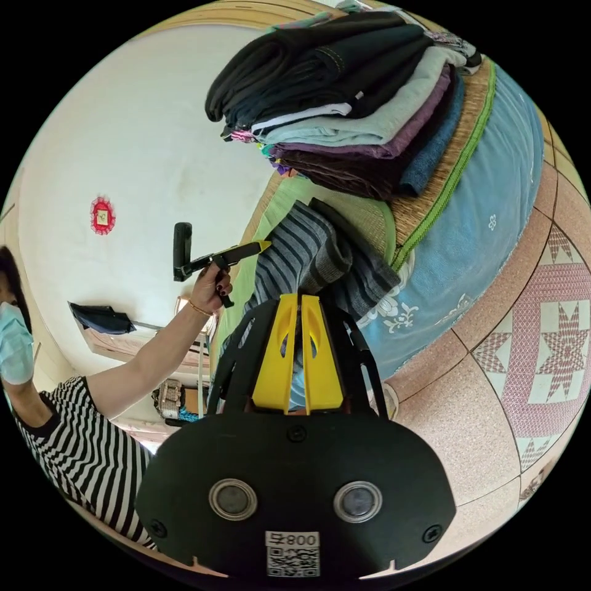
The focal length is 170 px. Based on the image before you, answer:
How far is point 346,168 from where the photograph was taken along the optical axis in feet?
0.565

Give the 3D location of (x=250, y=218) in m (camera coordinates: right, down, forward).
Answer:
(-0.266, -0.463, 0.886)

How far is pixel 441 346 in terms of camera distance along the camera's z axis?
52.8 centimetres

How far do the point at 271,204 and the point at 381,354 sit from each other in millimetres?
654

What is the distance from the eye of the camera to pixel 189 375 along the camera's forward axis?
1.998 metres

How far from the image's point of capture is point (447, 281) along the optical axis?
175 millimetres

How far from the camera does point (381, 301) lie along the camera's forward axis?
0.207 meters

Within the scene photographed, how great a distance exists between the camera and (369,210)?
0.739 feet

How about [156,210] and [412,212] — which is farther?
[156,210]

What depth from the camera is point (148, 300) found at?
1.039m

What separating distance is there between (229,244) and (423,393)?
1.252 metres

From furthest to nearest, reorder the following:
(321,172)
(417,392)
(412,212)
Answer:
1. (417,392)
2. (321,172)
3. (412,212)

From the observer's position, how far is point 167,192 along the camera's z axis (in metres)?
0.637

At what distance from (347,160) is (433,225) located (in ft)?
0.440

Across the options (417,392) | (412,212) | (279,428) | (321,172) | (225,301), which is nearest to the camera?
(279,428)

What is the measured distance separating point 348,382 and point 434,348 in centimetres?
72.9

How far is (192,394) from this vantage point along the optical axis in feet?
6.417

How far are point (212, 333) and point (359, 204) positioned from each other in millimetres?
1317

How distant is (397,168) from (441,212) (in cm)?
6.9

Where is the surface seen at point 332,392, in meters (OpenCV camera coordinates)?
(0.014, 0.036, 0.063)

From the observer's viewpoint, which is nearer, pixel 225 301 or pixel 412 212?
pixel 412 212

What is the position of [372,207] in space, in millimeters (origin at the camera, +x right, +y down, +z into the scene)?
(109, -139, 222)

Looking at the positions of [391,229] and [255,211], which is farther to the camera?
[255,211]
